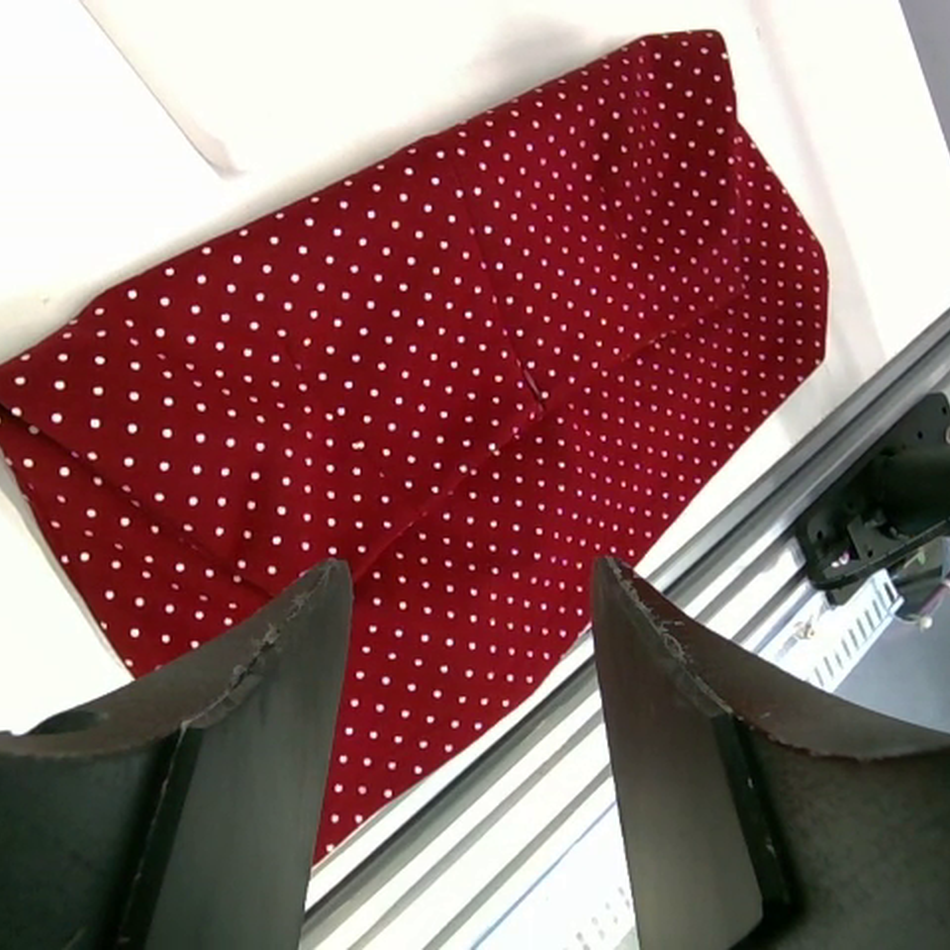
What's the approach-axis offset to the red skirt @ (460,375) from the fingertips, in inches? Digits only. 7.5
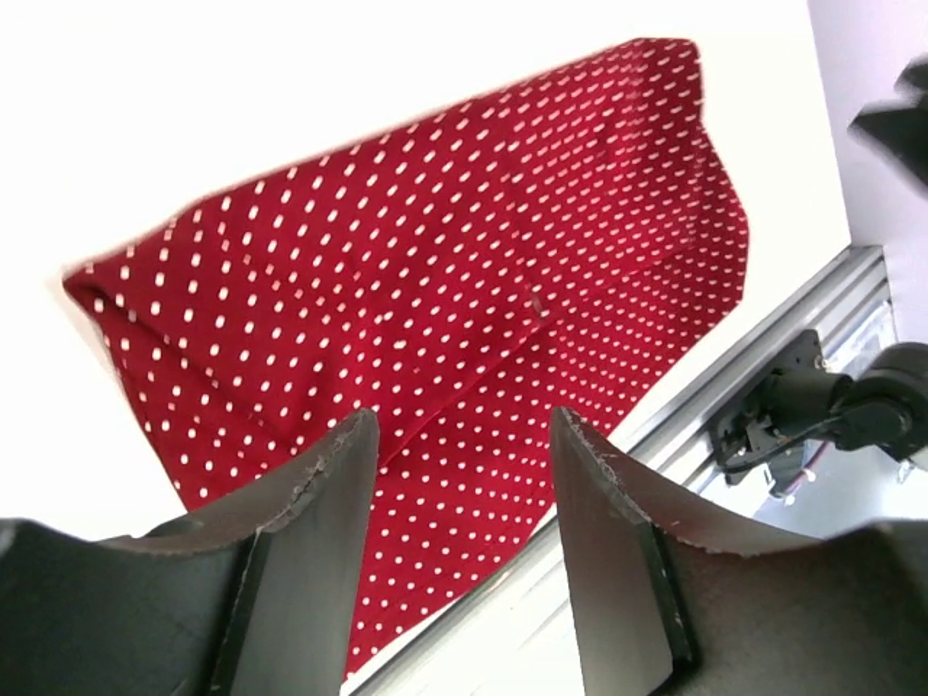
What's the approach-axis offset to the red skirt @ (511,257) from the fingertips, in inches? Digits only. 7.1
